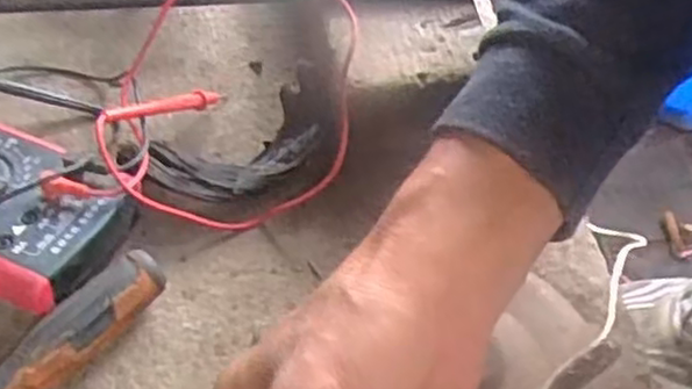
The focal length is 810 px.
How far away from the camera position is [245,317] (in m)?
0.425

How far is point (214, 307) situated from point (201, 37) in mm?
208

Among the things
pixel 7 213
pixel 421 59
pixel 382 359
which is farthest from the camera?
pixel 421 59

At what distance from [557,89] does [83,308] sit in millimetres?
240

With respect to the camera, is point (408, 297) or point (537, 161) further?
point (537, 161)

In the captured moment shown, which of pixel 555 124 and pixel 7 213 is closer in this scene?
pixel 555 124

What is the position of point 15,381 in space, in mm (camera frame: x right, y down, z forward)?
(-150, 85, 373)

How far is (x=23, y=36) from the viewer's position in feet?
1.779

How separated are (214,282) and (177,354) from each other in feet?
0.147

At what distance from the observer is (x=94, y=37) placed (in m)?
0.554

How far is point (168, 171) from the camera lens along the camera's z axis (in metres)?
0.446

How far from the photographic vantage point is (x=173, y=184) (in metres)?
0.445

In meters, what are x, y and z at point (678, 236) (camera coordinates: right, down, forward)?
(0.283, 0.035, 0.699)

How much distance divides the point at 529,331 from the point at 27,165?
0.909ft

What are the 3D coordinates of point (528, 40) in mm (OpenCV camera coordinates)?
(71, -60, 314)

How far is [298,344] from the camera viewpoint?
26.9 centimetres

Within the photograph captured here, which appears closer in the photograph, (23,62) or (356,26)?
(356,26)

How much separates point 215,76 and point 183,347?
196 millimetres

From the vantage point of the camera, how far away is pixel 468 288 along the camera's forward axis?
0.968 feet

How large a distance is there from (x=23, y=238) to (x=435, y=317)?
22.4 cm

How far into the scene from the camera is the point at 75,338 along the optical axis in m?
0.384

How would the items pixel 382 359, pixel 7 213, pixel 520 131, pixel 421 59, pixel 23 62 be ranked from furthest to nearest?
pixel 23 62
pixel 421 59
pixel 7 213
pixel 520 131
pixel 382 359

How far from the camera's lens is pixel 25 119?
0.503 m
